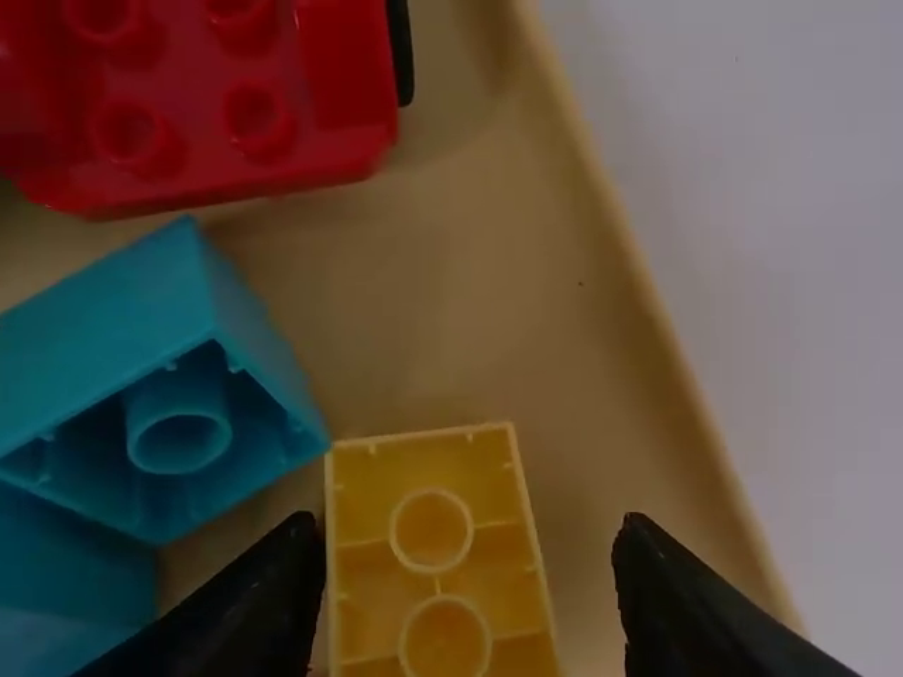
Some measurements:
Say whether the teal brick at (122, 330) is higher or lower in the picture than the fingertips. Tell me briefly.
The teal brick at (122, 330) is higher in the picture.
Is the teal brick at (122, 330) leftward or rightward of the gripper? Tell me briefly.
To center on the teal brick at (122, 330), the arm must translate left.
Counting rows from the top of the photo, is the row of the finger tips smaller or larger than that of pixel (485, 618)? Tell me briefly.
The row number is smaller for the finger tips.
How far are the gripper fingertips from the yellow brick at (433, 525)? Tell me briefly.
Distance from the claw tips to the yellow brick at (433, 525) is estimated at 10 millimeters.
